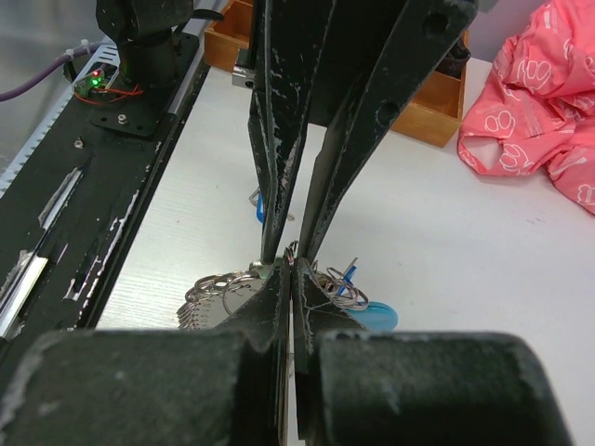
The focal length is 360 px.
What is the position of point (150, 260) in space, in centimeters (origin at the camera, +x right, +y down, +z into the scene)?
(-13.7, 3.4, 33.8)

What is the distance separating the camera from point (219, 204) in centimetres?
38.2

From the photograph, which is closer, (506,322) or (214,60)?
(506,322)

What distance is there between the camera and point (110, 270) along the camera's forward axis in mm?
325

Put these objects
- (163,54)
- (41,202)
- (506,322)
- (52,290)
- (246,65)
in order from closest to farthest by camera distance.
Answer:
1. (246,65)
2. (52,290)
3. (41,202)
4. (506,322)
5. (163,54)

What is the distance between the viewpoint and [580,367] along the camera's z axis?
36.2 centimetres

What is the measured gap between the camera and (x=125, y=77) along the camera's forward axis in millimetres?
422

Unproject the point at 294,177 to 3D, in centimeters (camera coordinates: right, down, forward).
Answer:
(-0.1, -1.8, 14.4)

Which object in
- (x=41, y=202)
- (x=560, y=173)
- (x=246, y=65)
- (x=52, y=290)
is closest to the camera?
(x=246, y=65)

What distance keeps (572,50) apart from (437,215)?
306 mm

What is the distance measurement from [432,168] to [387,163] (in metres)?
0.063

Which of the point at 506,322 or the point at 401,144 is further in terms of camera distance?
the point at 401,144

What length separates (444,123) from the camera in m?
0.455

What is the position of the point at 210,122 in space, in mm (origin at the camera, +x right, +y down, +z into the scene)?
(-105, -123, 438)

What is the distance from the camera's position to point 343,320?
8.6cm

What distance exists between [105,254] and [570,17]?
2.211 feet

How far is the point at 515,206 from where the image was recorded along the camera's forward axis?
460mm

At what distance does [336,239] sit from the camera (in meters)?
0.386

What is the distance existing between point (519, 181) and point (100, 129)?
52.4 cm

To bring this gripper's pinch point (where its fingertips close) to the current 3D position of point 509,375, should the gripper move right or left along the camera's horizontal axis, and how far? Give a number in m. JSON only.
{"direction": "right", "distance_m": 0.021}

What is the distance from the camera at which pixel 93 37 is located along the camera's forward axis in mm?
477

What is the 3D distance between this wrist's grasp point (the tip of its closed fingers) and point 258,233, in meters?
0.227

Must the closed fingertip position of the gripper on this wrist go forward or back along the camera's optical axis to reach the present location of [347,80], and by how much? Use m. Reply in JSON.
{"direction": "back", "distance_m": 0.024}

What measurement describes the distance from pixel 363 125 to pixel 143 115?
354 mm

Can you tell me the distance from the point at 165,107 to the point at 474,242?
0.394 meters

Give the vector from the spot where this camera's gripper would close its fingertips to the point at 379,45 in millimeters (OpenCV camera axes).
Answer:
(28, -73, -36)

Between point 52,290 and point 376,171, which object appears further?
point 376,171
